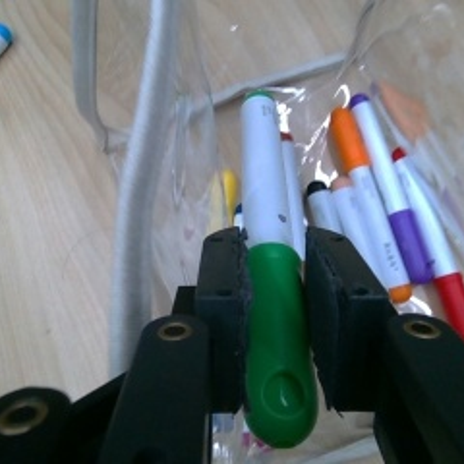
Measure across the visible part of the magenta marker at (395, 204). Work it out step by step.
Physical span: about 13.3 cm
Edges: (355, 94), (424, 281)
Span in the image = sqrt((424 - 355)^2 + (281 - 94)^2) = 199 px
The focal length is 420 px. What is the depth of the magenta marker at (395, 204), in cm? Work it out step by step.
Depth = focal length * physical span / span in the image = 420 * 13.3 / 199 = 28.1 cm
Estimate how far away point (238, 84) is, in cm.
29.8
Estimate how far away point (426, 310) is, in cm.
26.1
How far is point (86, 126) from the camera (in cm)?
29.5
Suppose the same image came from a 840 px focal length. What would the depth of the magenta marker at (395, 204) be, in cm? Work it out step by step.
Depth = focal length * physical span / span in the image = 840 * 13.3 / 199 = 56.1 cm
